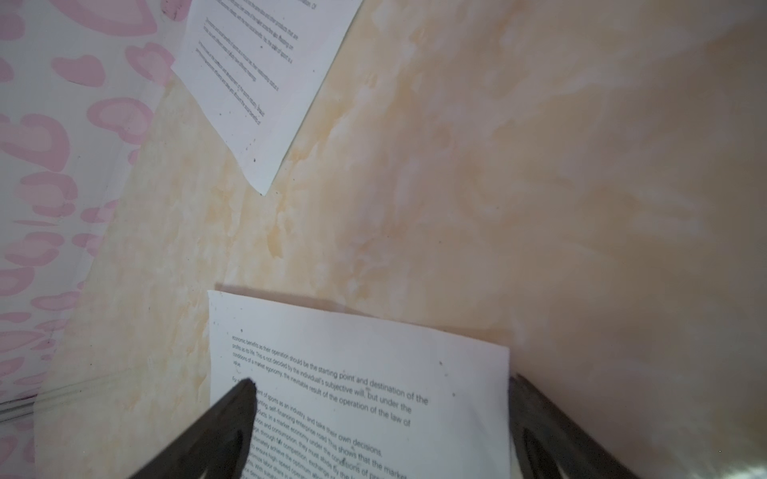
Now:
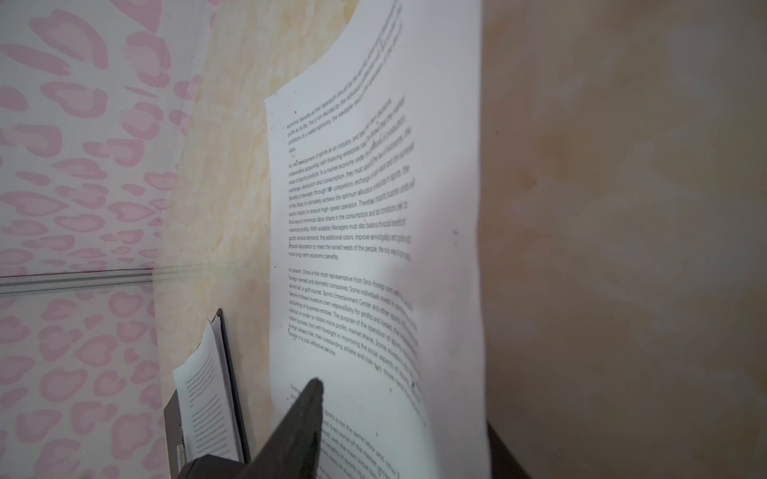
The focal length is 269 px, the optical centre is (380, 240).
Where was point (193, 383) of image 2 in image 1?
out of view
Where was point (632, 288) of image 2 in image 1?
out of view
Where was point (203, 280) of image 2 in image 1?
[111, 439]
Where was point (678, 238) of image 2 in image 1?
out of view
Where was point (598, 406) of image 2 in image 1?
out of view
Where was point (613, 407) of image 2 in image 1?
out of view
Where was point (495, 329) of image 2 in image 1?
out of view
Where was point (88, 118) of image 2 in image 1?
out of view
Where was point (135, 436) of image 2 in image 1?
out of view
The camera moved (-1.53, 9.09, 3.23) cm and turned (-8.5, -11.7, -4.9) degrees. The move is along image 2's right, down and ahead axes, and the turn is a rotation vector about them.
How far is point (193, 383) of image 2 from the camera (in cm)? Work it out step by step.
Match in image 1: out of view, so can't triangulate
Depth ≈ 38.6 cm
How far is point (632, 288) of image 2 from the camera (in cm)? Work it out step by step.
Match in image 1: out of view, so can't triangulate
Depth ≈ 7.1 cm
